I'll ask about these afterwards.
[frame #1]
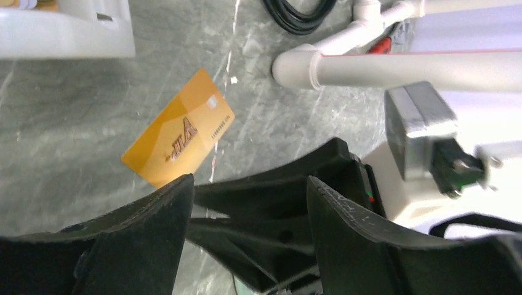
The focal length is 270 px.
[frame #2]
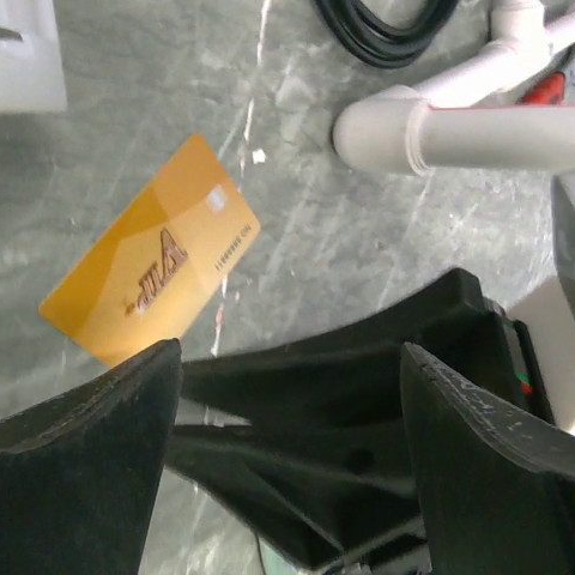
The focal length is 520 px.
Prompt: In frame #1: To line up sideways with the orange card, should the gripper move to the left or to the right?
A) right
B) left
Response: B

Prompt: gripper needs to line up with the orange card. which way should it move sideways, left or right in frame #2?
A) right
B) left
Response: B

